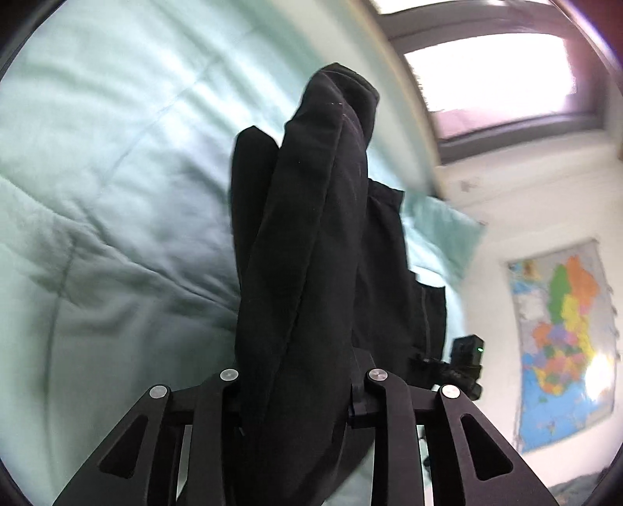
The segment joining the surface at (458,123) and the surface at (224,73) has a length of 0.927 m.
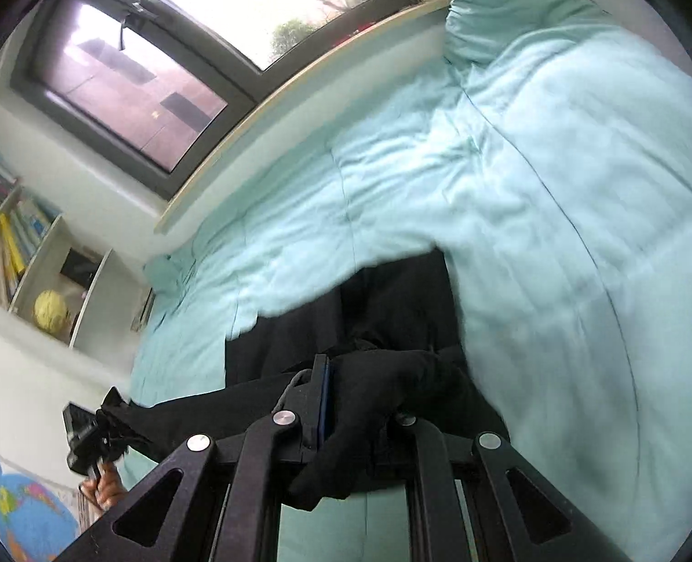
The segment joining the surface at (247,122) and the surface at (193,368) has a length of 0.730 m.
